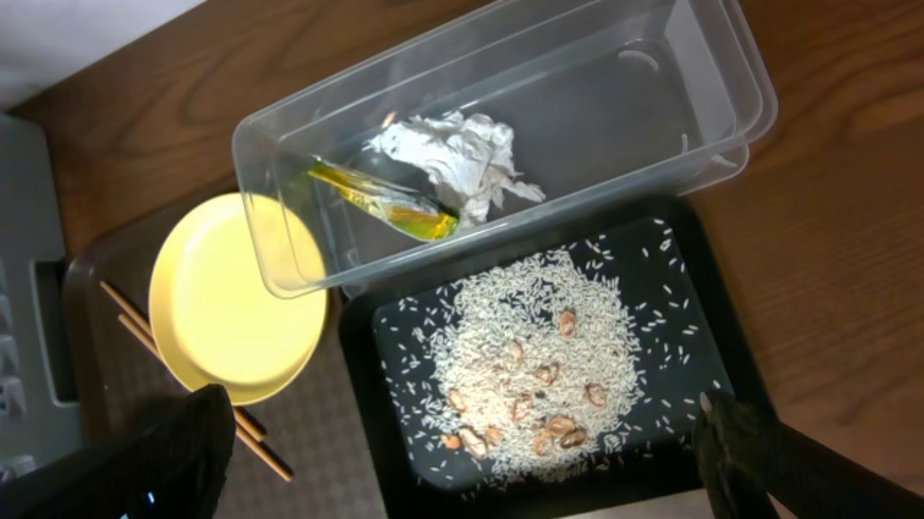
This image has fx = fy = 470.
Prompt: How far does the black tray at x=656, y=221 lie from the point of view of this shot?
Options: 0.132 m | 0.343 m | 0.213 m | 0.554 m
Response: 0.343 m

Prompt: How far left or right should I steer the arm to line up with the black tray at x=656, y=221?
Options: right: 0.144 m | left: 0.144 m
Response: right: 0.144 m

Prompt: Should you shift left or right to be lined up with the yellow plate at x=236, y=333?
Options: right | left
Response: left

Prompt: How far does the yellow plate at x=236, y=333 lie from the point of view of this shot?
Options: 0.428 m | 0.213 m
Response: 0.428 m

